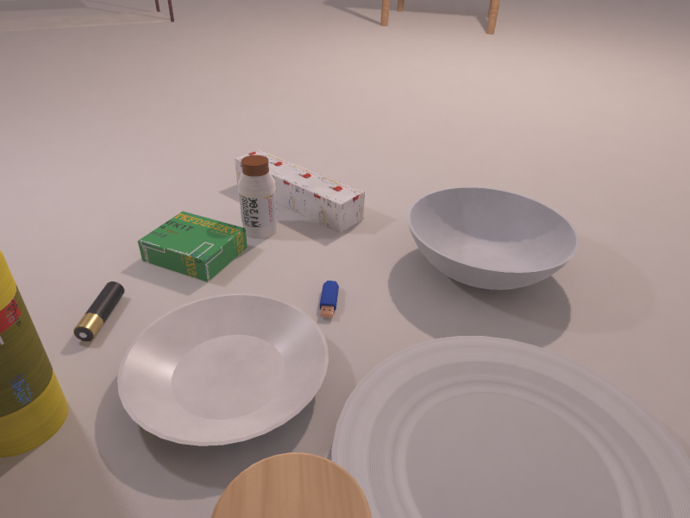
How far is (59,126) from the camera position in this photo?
869mm

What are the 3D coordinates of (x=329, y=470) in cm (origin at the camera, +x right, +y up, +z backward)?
(-0.7, -9.2, -21.5)

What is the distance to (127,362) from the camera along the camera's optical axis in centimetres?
38.8

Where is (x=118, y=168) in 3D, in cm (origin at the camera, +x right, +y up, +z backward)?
(-33.6, 13.4, -73.3)

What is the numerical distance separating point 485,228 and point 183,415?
0.397 m

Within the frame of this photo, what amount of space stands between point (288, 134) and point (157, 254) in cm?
42.2

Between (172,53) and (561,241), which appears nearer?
(561,241)

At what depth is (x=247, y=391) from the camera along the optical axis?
391mm

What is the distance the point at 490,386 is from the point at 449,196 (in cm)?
26.0

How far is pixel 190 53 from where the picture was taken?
135.2 cm

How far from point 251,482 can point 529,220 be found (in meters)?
0.464

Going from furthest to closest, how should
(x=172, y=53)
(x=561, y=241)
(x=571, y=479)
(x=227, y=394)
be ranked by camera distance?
(x=172, y=53) > (x=561, y=241) > (x=227, y=394) > (x=571, y=479)

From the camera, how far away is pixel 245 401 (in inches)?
15.06

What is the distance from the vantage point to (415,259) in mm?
559

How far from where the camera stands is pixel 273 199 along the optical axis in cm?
57.1

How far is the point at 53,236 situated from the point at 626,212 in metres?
0.726

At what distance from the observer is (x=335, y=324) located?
0.465m

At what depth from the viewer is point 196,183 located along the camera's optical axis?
70.1 cm

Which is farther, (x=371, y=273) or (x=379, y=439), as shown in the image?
(x=371, y=273)

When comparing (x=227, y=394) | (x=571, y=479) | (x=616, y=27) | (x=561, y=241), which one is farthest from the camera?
(x=616, y=27)

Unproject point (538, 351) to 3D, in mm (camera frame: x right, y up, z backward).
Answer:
(164, -79, -419)

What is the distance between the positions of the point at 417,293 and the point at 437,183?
26.8cm
